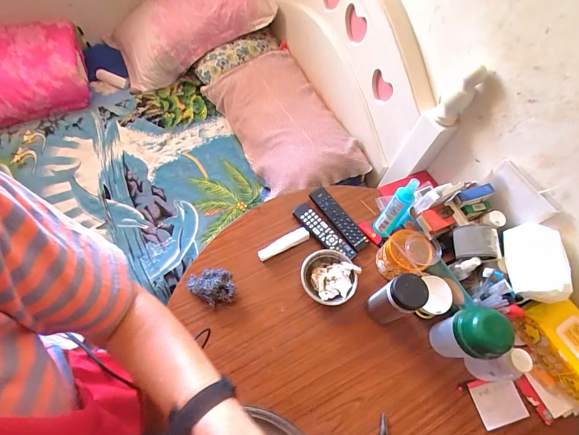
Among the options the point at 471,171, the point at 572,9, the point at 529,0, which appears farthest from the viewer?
the point at 471,171

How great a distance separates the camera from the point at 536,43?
0.542 m

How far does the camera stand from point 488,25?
59.8 cm

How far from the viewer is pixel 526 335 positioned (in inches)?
24.89

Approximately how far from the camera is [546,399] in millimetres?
621

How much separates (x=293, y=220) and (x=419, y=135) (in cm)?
37.7

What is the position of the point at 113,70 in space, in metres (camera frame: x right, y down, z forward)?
(-0.717, -0.602, 1.248)

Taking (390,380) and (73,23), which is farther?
(73,23)

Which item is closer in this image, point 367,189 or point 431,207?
point 431,207

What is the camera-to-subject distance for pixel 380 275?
0.739 metres

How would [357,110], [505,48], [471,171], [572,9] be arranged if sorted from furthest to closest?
1. [357,110]
2. [471,171]
3. [505,48]
4. [572,9]

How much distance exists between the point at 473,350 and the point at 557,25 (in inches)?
22.59

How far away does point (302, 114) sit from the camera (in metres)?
1.019

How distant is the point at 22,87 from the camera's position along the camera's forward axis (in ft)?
3.405

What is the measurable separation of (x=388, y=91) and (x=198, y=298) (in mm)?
740

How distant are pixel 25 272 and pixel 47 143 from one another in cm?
110.0

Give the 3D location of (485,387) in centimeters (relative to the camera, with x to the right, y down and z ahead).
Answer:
(40.3, 34.8, 62.8)

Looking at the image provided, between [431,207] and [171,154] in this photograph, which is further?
[171,154]

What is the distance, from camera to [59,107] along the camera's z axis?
1.106m

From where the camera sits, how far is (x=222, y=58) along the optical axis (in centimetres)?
111.0

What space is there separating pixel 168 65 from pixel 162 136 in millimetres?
268

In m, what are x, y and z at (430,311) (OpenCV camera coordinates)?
(0.294, 0.196, 0.638)

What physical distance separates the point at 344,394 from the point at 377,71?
2.652ft
